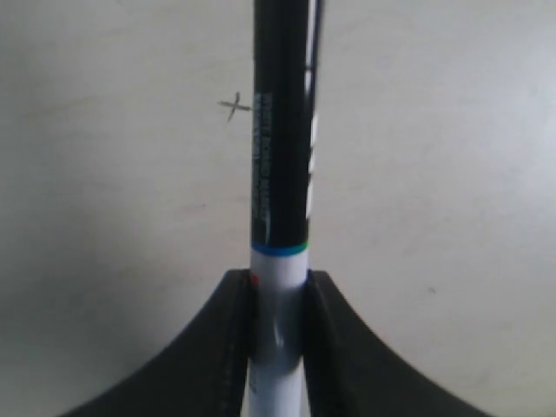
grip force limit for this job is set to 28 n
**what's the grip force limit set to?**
28 n

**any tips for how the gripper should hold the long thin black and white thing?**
grip it gently but firmly around the middle so it doesn't slip or tilt.

**is the camera less than 35 centimetres away from the spot at (429, 265)**
yes

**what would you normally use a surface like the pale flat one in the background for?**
putting things on

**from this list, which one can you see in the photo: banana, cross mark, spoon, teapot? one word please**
cross

